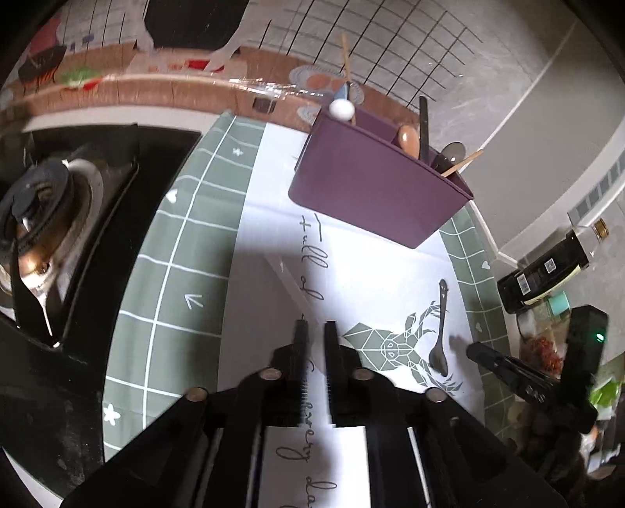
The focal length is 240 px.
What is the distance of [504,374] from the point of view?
152 mm

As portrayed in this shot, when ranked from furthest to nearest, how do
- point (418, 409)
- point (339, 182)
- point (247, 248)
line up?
point (339, 182) → point (247, 248) → point (418, 409)

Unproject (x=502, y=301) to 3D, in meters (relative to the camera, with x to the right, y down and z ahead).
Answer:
(0.360, 0.071, 0.348)

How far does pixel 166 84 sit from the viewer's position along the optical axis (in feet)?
0.769

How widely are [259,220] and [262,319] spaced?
0.096 metres

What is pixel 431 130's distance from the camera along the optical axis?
0.339 meters

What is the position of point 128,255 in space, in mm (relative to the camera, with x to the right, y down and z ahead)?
(-146, -7, 148)

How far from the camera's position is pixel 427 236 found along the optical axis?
273 millimetres

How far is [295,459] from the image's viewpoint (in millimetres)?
126

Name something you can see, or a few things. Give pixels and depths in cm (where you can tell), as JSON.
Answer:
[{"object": "clear spoon", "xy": [290, 287]}, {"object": "gas burner", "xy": [35, 204]}, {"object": "dark bottle", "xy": [542, 269]}, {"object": "purple utensil holder", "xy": [375, 188], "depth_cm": 22.4}]

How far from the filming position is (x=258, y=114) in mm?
306

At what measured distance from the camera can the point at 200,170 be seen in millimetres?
219

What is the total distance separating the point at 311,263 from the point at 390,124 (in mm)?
186

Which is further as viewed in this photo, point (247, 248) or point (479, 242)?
point (479, 242)

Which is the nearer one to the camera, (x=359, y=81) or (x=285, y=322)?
(x=285, y=322)

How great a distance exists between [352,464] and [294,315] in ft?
0.437

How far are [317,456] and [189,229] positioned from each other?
0.208 m

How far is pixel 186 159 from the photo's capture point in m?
0.222
